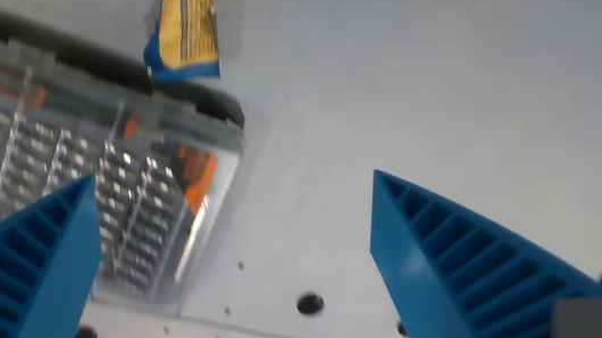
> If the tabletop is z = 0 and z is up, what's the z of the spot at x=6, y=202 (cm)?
Its height is 1.9cm.
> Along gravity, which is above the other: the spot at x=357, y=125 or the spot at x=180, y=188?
The spot at x=180, y=188 is higher.
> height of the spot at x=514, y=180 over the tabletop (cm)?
Its height is 0.0cm.
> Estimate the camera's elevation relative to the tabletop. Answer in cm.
The camera is at 38.0cm.
